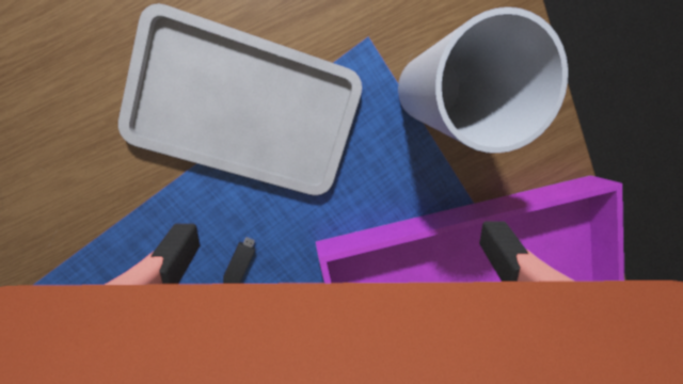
> Find out if the spot at pixel <568, 0> is farther than 1.8 m from the camera
(yes/no)
No
> Find out if the tray at <236, 101> is farther than 0.42 m from the camera
(yes/no)
No
> Find out if the spot at pixel <84, 158> is farther than 0.43 m from the camera
(yes/no)
No
